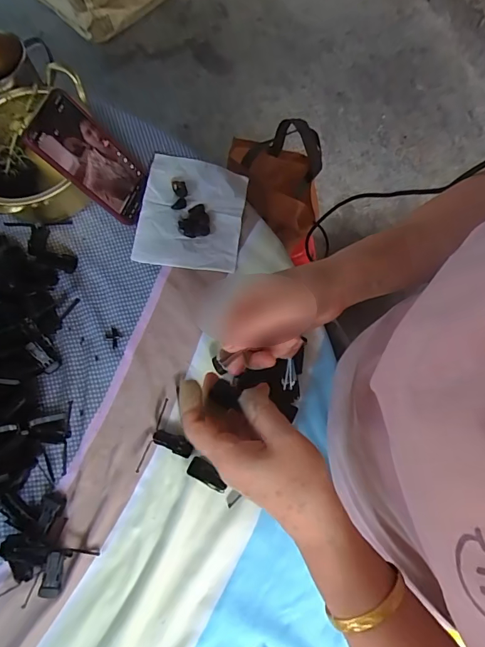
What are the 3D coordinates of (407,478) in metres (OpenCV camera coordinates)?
(0.088, 0.083, 0.217)

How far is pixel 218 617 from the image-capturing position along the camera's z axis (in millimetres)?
417

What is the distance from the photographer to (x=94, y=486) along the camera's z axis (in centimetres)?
45.7

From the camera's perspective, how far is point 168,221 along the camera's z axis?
21.61 inches

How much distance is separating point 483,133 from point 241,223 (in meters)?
1.51

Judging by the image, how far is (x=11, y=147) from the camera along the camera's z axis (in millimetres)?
549

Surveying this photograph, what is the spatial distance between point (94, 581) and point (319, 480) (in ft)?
1.05

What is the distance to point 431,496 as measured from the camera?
19.5cm

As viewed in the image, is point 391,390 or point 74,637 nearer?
point 391,390

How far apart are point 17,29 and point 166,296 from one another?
246.7cm

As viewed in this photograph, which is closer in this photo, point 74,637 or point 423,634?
point 423,634

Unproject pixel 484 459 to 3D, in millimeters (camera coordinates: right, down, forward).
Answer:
(99, 55, 166)

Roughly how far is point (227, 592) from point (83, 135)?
21.13 inches

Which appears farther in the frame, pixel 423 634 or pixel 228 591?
pixel 228 591

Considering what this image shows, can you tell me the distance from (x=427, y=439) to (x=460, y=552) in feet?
0.16

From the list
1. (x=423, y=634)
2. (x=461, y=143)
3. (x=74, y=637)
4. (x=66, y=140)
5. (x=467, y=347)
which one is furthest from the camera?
(x=461, y=143)

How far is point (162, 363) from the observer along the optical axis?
1.629 feet

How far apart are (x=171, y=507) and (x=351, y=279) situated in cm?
31.9

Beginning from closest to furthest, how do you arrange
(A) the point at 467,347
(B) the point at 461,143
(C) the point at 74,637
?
(A) the point at 467,347
(C) the point at 74,637
(B) the point at 461,143

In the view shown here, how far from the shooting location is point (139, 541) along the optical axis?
0.44 metres

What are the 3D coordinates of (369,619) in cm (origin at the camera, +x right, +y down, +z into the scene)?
(7.5, 17.4, 23.9)

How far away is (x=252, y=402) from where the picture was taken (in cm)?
29.0

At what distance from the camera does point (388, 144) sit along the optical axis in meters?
1.59
